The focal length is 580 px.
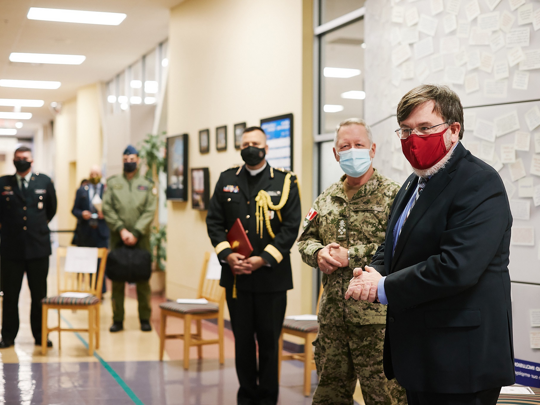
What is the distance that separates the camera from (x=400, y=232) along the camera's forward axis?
6.04 feet

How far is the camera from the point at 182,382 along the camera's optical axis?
14.7ft

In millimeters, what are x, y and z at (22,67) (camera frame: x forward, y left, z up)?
(12061, 5144, 2802)

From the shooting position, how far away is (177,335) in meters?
5.28

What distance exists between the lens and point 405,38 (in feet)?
12.6

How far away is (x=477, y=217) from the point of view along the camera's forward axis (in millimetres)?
1669

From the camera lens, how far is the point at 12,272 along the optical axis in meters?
5.35

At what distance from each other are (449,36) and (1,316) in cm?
551

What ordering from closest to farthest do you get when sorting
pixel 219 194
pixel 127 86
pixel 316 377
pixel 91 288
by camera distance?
1. pixel 219 194
2. pixel 316 377
3. pixel 91 288
4. pixel 127 86

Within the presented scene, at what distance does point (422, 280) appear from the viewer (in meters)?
1.69

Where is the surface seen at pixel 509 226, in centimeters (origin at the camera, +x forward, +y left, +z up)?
(174, -72, -7)

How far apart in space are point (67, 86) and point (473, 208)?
1423cm

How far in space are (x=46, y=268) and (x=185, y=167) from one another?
8.99 ft

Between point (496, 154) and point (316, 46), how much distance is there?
261 cm

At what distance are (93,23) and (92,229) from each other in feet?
11.1

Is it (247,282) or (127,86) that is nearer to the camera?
(247,282)

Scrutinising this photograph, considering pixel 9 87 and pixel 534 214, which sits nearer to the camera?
pixel 534 214

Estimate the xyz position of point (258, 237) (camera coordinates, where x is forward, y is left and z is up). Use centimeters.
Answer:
(360, 7, -22)

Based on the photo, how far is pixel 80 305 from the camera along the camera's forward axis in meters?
5.24

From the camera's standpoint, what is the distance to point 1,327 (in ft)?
19.8

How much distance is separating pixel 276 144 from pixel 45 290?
263cm

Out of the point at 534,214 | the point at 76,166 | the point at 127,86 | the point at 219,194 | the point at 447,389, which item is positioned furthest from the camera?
the point at 76,166
